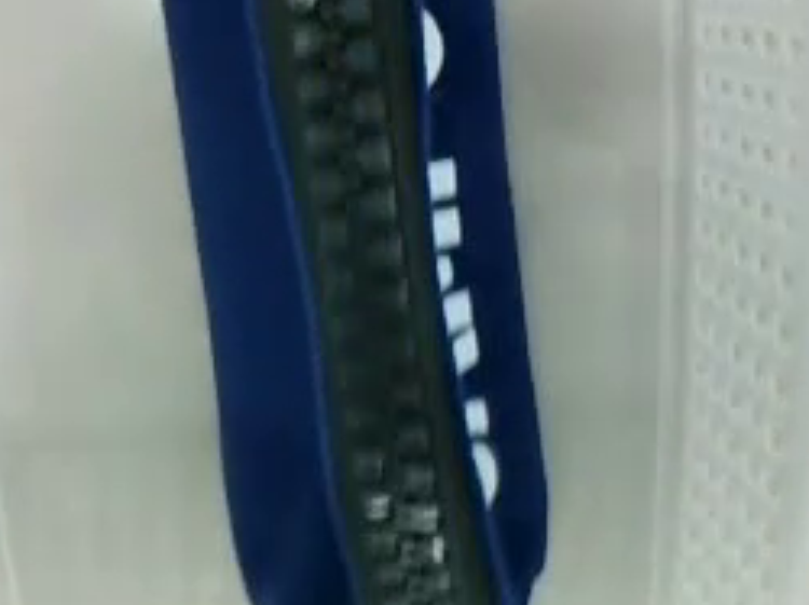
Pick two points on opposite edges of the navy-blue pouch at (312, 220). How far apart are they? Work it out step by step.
Physical span: about 7.1 cm
Edge pixels: (199, 232), (508, 201)
Span in pixels = sqrt((508 - 199)^2 + (232 - 201)^2) = 311 px
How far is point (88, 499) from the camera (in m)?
0.308
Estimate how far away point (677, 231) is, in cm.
27.5
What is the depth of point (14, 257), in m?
0.287
